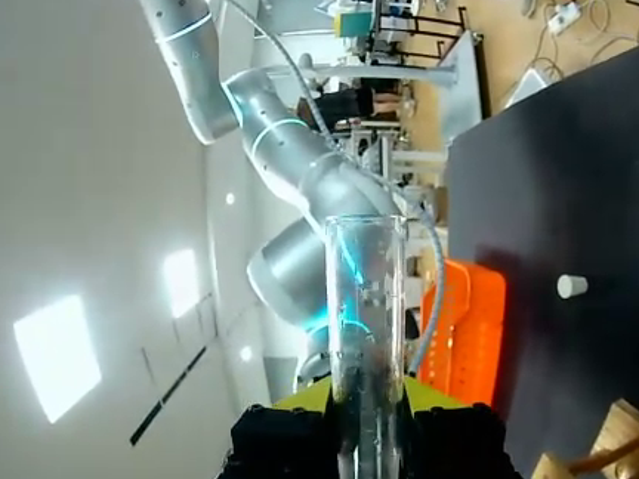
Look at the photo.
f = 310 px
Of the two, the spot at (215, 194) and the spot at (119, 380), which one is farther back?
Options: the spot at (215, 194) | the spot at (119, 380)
the spot at (215, 194)
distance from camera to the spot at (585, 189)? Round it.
0.2 metres
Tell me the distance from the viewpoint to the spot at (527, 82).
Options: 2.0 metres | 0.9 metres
0.9 metres
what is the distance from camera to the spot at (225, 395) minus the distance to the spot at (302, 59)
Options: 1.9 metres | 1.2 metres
1.9 metres
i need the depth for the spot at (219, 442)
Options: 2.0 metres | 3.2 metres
3.2 metres
